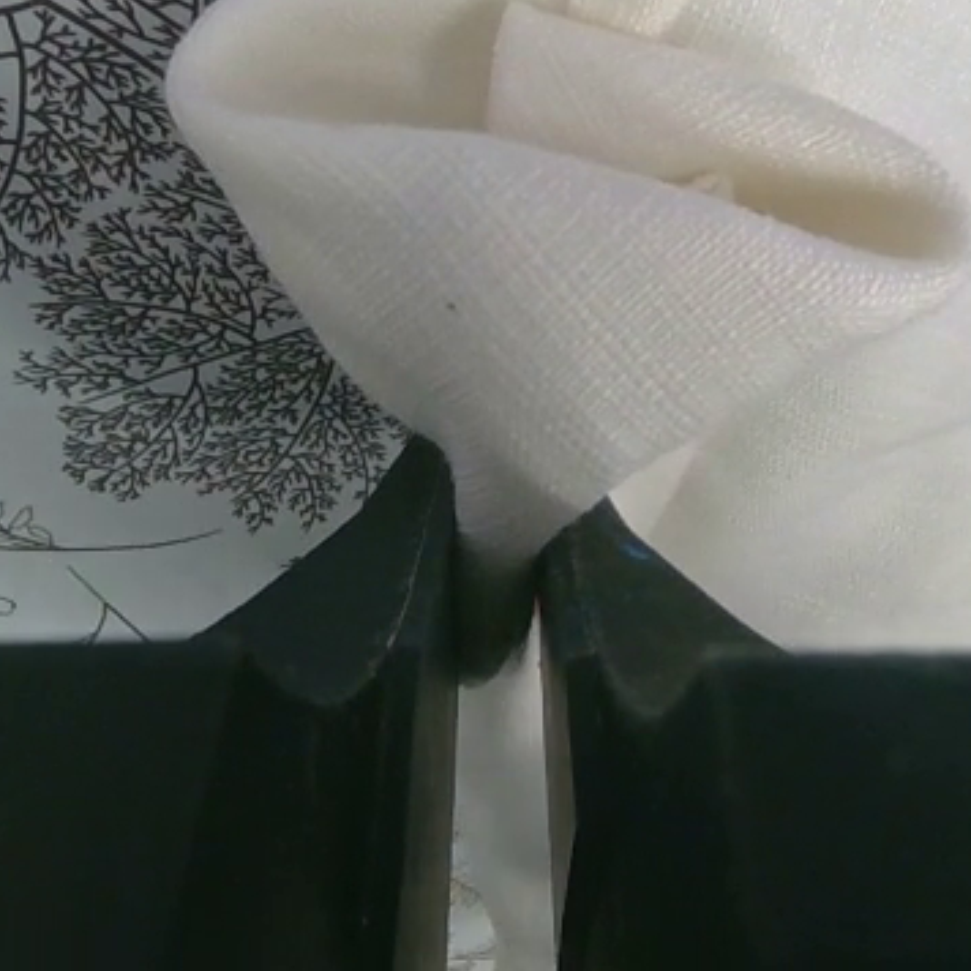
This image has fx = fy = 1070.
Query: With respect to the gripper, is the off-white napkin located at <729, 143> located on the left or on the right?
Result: Confirmed: right.
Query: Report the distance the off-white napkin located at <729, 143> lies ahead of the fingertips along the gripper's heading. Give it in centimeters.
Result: 2.3cm or so.
